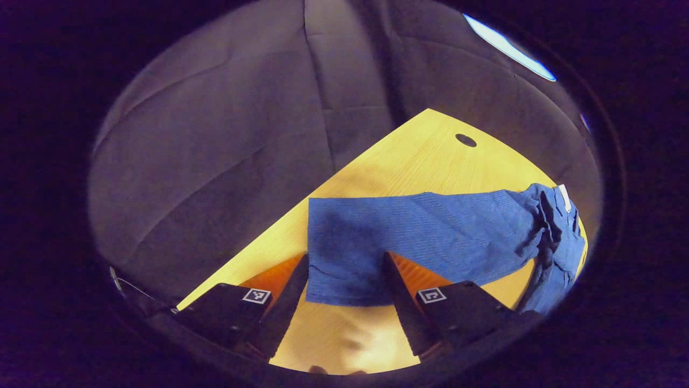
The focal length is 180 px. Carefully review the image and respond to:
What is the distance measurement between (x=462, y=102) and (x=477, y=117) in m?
0.062

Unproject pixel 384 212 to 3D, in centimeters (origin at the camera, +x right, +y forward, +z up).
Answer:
(4.2, 17.2, -1.6)

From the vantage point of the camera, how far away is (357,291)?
0.397ft

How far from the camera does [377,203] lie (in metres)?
0.179

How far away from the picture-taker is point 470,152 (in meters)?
0.247

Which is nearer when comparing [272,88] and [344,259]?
[344,259]

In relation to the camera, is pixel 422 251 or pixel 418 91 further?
pixel 418 91

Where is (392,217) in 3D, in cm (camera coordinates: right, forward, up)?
(4.9, 16.7, -2.2)

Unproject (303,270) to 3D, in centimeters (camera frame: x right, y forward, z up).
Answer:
(-3.1, 12.2, -6.5)

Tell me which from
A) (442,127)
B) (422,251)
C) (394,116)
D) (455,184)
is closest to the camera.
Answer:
(422,251)

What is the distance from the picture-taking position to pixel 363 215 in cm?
17.0

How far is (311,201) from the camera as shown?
0.182m

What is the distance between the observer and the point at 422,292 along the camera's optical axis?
6.7 cm

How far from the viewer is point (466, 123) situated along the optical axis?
1.088 feet

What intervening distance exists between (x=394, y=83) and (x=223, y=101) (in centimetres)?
45.7

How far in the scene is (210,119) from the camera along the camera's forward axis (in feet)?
0.855

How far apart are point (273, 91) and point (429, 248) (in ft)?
1.522

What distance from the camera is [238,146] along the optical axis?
342mm

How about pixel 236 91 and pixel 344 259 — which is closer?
pixel 344 259

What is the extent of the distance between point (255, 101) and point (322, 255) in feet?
1.325

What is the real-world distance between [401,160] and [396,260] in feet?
0.539

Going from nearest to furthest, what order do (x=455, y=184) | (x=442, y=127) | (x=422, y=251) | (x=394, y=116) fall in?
(x=422, y=251), (x=455, y=184), (x=442, y=127), (x=394, y=116)

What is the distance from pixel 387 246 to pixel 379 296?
5.2 centimetres
